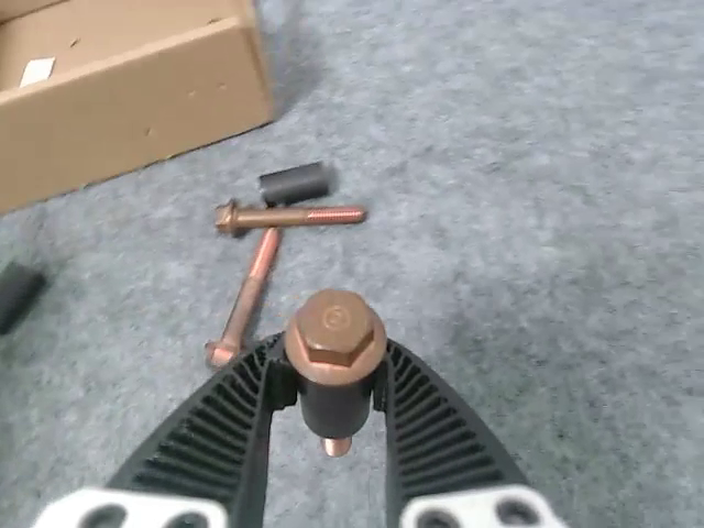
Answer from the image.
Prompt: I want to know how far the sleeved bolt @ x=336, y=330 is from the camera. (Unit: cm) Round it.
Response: 11 centimetres

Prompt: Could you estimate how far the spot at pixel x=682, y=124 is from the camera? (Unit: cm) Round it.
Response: 27 centimetres

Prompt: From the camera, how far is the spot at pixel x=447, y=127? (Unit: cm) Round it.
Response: 28 centimetres

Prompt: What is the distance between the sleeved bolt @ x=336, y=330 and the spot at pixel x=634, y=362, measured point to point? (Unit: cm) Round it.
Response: 17 centimetres

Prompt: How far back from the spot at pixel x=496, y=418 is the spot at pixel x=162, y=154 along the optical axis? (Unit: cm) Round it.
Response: 8 centimetres

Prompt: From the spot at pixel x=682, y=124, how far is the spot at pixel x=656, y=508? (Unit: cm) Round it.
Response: 20 centimetres

